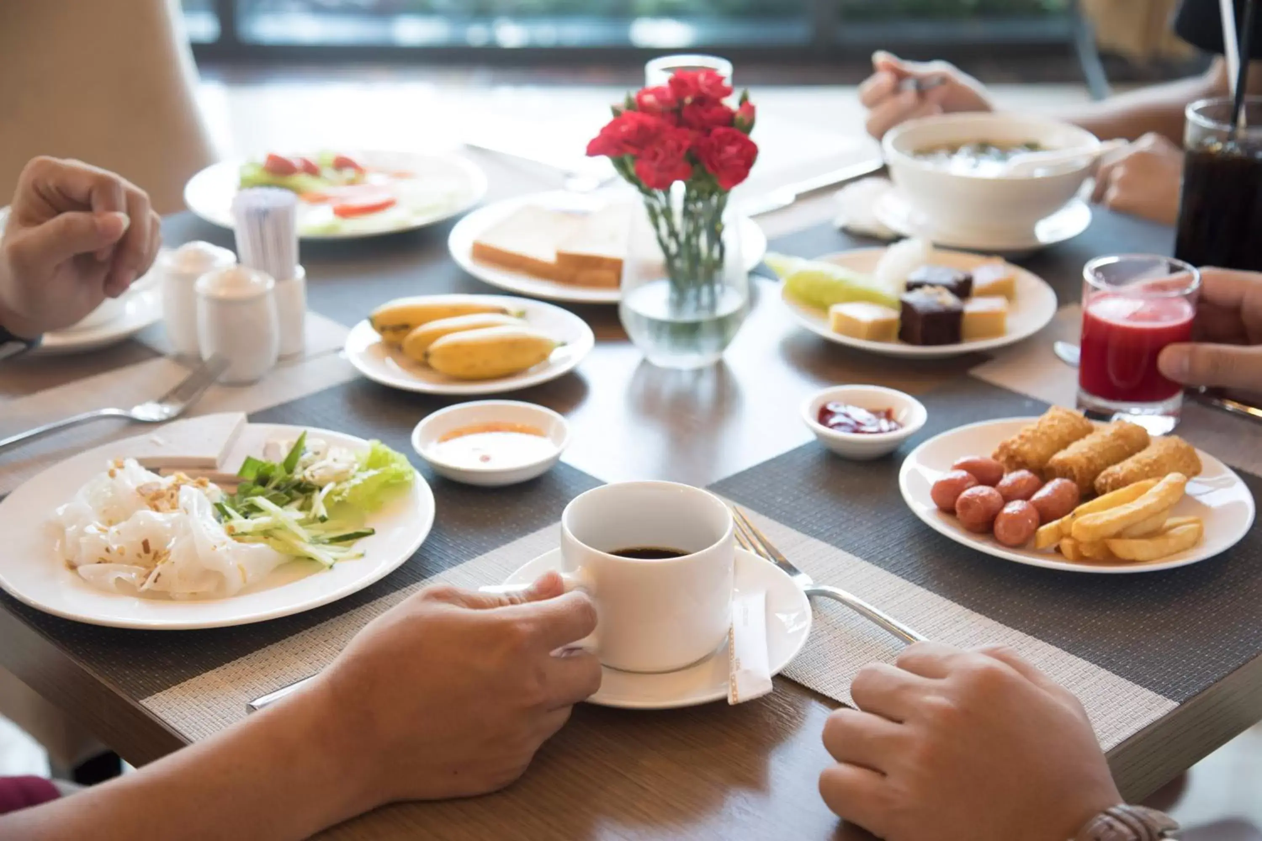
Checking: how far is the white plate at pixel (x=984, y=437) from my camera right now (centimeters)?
That's 124.5 cm.
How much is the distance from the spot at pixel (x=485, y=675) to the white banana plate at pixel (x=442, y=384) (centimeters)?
~40.5 cm
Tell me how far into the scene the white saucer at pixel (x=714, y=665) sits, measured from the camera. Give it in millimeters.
Close to 1024 mm.
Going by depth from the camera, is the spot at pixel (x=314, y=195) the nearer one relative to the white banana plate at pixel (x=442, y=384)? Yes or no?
No.
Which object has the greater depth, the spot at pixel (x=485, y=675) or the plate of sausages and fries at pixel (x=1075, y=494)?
I'd go with the plate of sausages and fries at pixel (x=1075, y=494).
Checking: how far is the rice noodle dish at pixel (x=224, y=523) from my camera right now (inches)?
Maybe 44.1 in.
